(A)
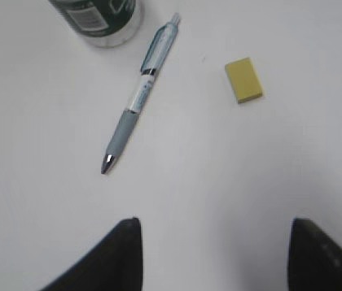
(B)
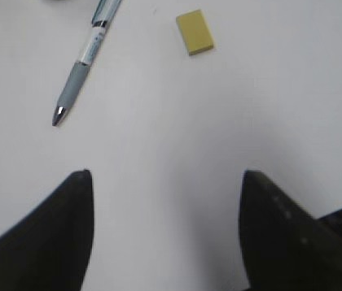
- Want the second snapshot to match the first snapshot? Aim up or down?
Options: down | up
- up
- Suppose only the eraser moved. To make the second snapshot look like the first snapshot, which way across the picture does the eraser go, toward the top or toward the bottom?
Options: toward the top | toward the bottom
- toward the bottom
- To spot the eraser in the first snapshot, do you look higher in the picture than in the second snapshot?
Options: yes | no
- no
